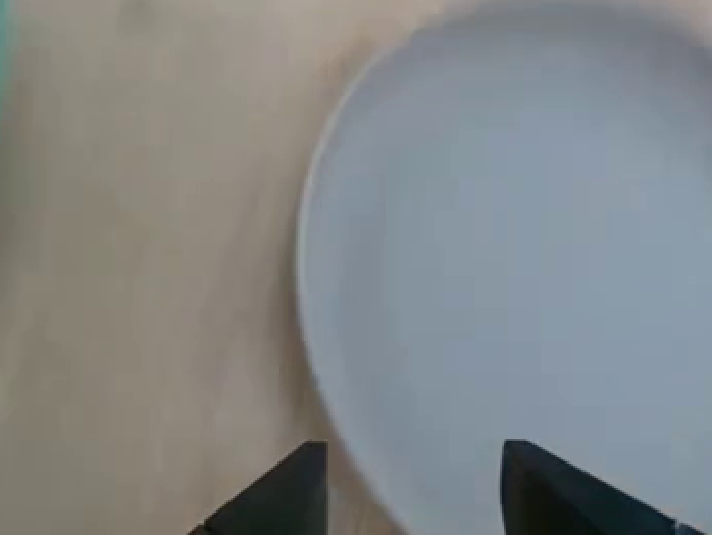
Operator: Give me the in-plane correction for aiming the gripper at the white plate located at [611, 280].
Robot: Right: 7.1 cm, up: 0.4 cm
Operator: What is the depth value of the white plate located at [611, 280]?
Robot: Roughly 20.8 cm
